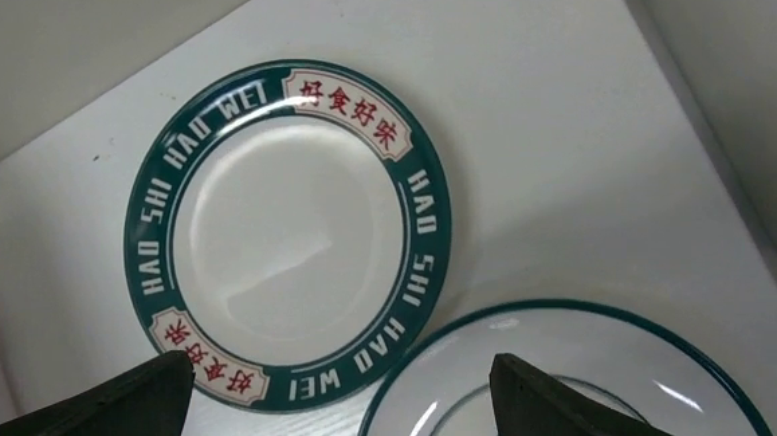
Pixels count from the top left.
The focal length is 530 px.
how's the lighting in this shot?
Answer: a bit dim, with some glare spots
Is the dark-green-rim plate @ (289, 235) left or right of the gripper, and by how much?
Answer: left: 0.03 metres
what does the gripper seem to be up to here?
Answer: it looks like it's reaching in to handle the dishes on the white surface.
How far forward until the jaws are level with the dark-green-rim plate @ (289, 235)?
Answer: 0.12 metres
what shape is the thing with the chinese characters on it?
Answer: it's round, like a flat circle with a wide rim.
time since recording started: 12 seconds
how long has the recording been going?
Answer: 12 seconds
